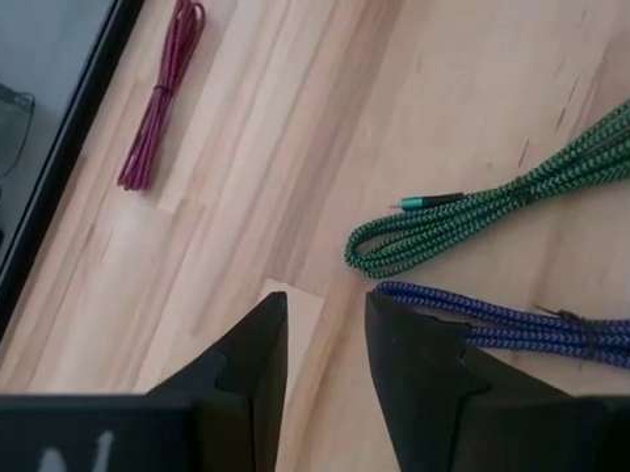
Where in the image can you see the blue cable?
(562, 327)

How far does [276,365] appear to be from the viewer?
81 mm

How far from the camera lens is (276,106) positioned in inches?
11.37

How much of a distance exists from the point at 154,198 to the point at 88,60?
177 millimetres

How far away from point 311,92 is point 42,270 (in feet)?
0.941

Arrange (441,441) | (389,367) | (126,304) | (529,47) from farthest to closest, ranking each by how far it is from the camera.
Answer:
(126,304) → (529,47) → (389,367) → (441,441)

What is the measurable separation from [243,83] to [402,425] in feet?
0.922

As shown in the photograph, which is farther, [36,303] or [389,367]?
[36,303]

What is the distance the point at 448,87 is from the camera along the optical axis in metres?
0.235

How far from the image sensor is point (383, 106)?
25.0cm

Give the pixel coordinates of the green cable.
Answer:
(498, 203)

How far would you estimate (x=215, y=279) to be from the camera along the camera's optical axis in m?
0.273

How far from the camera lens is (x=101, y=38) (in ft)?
1.289

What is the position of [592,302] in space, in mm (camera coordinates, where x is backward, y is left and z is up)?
(-179, -113, -27)

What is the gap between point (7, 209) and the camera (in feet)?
7.244

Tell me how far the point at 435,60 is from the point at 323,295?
14.6cm

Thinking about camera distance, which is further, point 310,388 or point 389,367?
point 310,388

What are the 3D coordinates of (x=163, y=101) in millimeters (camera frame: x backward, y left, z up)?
(-333, 121, 107)

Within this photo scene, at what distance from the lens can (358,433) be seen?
20.6 centimetres
